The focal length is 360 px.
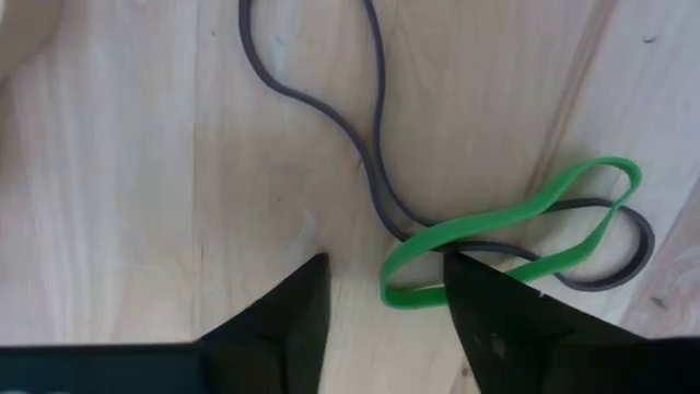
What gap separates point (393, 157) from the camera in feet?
0.313

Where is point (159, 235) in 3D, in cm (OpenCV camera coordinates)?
(-5.6, 1.0, 10.1)

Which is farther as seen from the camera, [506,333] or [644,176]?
[644,176]

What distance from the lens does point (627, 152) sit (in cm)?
9.6

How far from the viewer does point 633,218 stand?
0.101 meters

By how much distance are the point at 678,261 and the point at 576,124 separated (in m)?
0.059

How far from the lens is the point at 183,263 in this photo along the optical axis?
10.5 centimetres

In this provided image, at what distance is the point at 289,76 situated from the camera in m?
0.088

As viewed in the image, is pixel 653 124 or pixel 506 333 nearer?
pixel 506 333

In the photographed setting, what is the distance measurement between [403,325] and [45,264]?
0.361 ft

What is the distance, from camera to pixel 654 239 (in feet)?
0.340

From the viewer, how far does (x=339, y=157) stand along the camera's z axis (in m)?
0.095

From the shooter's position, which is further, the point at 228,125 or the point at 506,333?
the point at 228,125

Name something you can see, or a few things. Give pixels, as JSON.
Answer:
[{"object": "green rubber band", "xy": [498, 223]}, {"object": "thin dark band", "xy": [376, 142]}]

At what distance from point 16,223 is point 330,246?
0.291ft

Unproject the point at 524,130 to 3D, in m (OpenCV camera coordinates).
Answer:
(0.046, -0.019, 0.094)

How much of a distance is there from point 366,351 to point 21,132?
0.381ft

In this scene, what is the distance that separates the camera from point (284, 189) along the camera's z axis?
0.098 meters
